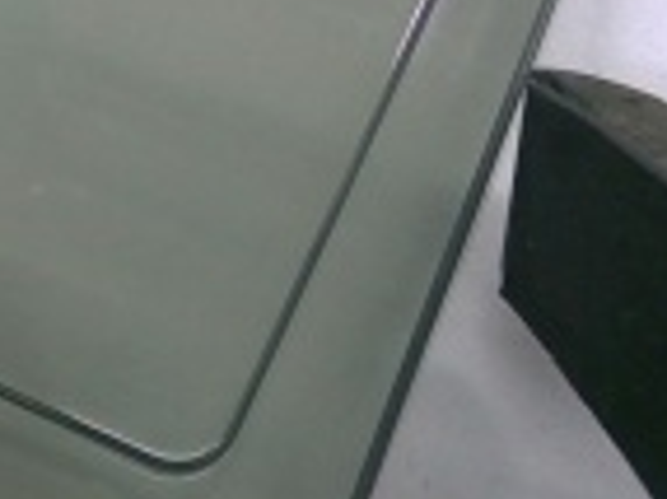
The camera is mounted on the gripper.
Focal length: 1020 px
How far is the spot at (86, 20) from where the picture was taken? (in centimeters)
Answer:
13.3 cm.
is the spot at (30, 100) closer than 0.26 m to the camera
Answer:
Yes.
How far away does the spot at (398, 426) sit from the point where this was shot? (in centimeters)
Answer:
11.6 cm.
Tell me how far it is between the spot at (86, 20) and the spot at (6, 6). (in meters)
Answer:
0.012 m.
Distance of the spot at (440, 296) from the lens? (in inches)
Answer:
4.7 in.
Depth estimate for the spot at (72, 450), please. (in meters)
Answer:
0.111 m.
